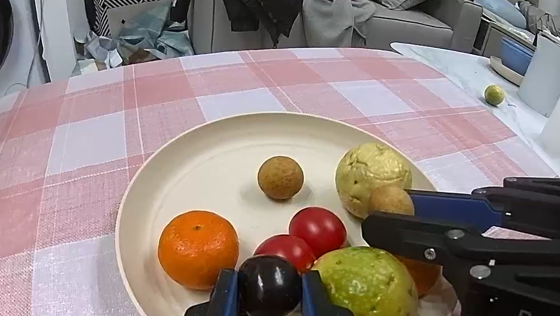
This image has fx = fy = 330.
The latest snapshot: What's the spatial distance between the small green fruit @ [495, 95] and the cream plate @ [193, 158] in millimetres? 696 mm
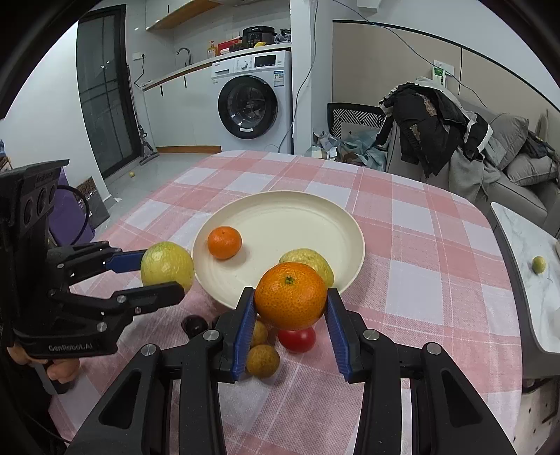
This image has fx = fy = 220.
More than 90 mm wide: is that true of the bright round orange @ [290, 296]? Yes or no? no
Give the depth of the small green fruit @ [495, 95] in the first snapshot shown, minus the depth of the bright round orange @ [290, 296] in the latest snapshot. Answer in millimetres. 477 mm
